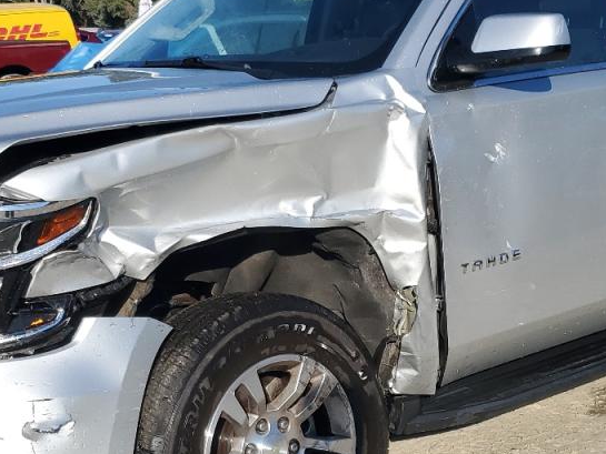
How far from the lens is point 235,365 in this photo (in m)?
2.95

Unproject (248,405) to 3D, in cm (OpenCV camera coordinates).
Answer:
(-15, 48, 309)

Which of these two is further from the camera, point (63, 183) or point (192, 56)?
point (192, 56)

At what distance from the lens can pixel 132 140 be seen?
2880 millimetres

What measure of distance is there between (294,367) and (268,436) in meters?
0.20

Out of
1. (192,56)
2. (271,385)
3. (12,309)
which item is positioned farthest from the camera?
(192,56)

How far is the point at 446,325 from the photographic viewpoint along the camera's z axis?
344 centimetres

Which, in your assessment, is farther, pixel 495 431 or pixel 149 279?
pixel 495 431

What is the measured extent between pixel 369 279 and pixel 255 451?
2.09 ft

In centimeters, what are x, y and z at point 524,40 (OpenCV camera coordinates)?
(65, -55, 340)

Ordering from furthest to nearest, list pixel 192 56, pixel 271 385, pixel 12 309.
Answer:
pixel 192 56 > pixel 271 385 > pixel 12 309

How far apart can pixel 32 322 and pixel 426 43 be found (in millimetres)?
1506

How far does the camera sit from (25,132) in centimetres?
275

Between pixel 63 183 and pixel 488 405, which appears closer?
pixel 63 183

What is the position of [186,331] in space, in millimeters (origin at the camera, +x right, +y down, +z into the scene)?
(-296, 266, 2944)

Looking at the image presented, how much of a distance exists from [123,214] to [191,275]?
0.42 m

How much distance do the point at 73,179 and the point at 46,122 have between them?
18cm

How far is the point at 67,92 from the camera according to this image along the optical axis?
3216 mm

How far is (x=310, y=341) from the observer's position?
3124mm

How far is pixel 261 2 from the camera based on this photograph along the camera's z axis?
13.9ft

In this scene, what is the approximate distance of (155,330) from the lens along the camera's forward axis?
2.84 meters

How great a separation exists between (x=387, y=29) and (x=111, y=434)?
1.61 meters

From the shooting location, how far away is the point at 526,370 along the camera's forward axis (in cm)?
382
